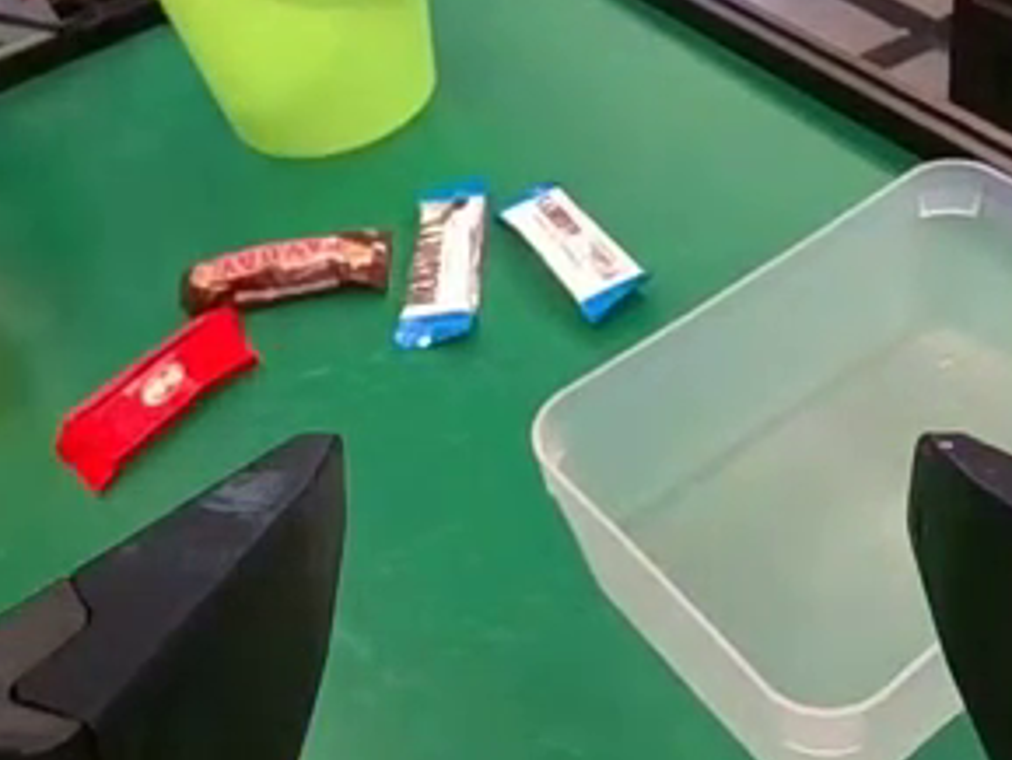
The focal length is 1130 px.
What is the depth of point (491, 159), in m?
0.489
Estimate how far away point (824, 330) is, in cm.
36.9
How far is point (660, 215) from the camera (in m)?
0.451
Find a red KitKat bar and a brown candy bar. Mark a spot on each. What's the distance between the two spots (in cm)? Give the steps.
Red KitKat bar: pixel (138, 408), depth: about 39.6 cm
Brown candy bar: pixel (309, 267), depth: about 42.4 cm
Difference in the image plane: about 7.5 cm
Depth difference = 42.4 - 39.6 = 2.8 cm
Total distance = sqrt(difference in the image plane^2 + depth difference^2) = sqrt(7.5^2 + 2.8^2) = 8.0 cm
